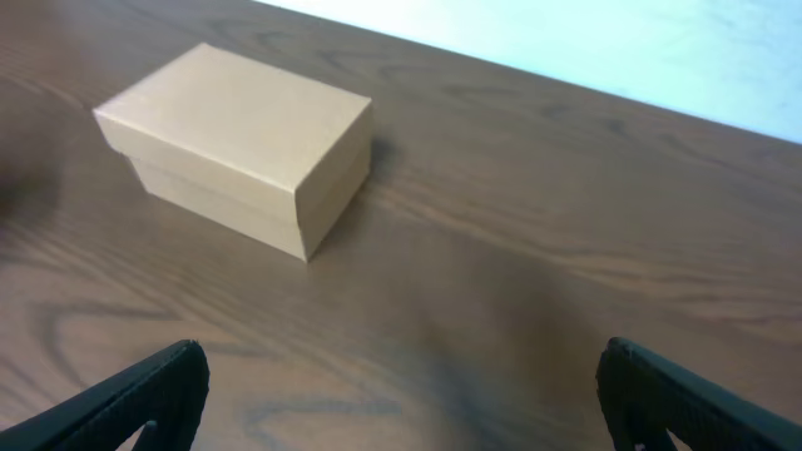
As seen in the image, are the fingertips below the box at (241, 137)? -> Yes.
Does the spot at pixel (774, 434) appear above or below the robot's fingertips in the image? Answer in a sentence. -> In the image, the spot at pixel (774, 434) is below the robot's fingertips.
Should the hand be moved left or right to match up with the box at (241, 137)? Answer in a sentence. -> It's left for the box.
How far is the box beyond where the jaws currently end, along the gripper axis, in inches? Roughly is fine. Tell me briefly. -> Still 10 inches.
